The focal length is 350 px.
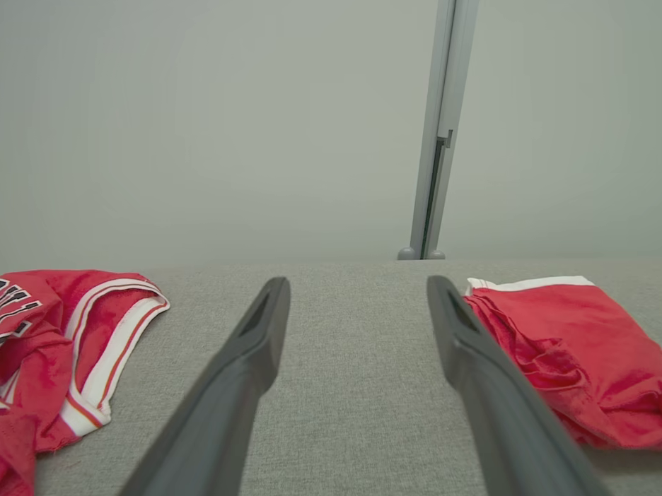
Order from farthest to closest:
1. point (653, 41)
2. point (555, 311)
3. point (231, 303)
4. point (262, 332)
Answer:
point (653, 41)
point (231, 303)
point (555, 311)
point (262, 332)

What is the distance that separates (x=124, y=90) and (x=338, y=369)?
2.145 ft

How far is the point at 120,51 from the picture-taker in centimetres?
63.0

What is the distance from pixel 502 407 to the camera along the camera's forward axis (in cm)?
6.0

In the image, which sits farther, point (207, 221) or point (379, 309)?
point (207, 221)

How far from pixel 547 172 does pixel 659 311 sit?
17.45 inches

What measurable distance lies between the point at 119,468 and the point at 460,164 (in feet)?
2.300

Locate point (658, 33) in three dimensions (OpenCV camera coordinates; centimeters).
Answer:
(61.6, -41.0, 58.3)

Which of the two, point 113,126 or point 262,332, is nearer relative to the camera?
point 262,332

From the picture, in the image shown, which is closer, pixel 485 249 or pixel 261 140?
pixel 261 140

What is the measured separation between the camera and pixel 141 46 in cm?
62.7

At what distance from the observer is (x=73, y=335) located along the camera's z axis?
312mm

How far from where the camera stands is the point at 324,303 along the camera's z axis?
1.212ft

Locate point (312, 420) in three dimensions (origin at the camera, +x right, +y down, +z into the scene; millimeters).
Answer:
(-12, 119, 236)

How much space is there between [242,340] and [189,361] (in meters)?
0.246

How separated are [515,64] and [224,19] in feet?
1.712

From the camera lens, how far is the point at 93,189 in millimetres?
734

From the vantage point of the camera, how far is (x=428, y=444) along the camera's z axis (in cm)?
21.6

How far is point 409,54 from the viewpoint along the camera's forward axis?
629 millimetres

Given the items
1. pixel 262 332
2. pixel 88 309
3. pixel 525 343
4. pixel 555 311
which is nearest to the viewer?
pixel 262 332

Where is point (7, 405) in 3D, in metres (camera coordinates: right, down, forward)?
(-0.216, 0.105, 0.237)

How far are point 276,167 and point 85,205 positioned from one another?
15.65 inches

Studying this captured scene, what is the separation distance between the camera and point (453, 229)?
2.516 feet
